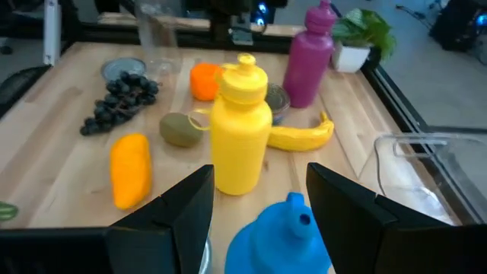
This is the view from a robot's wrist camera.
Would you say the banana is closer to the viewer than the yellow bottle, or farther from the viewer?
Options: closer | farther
farther
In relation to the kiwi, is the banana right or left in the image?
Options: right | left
right
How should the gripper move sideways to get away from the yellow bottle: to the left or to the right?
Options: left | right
right
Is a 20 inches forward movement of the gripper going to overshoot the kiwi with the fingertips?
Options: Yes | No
Yes
